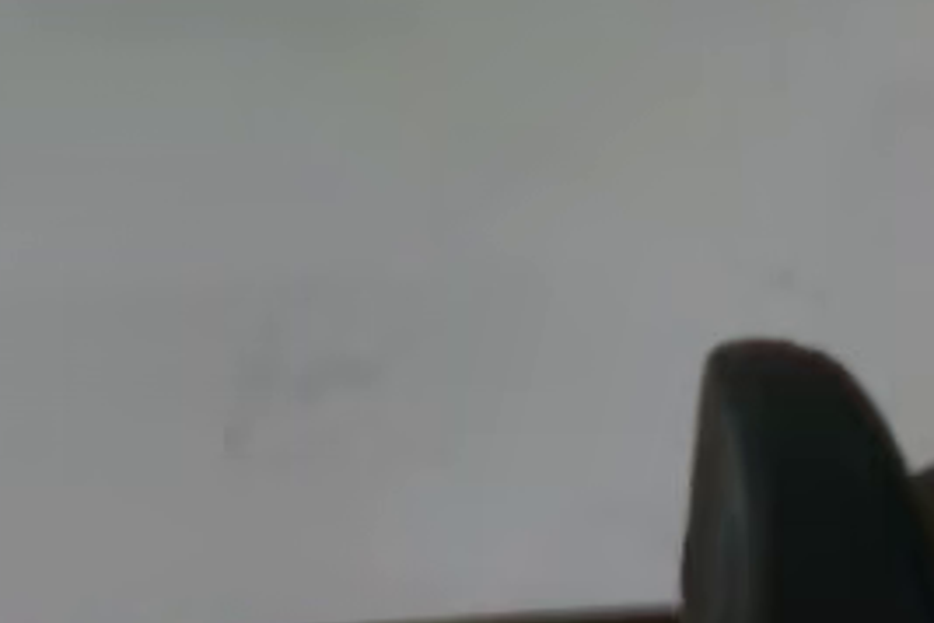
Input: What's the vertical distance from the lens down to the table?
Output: The camera is 41.2 cm above the table.
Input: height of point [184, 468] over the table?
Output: Measured up from the table, point [184, 468] is at 0.0 cm.
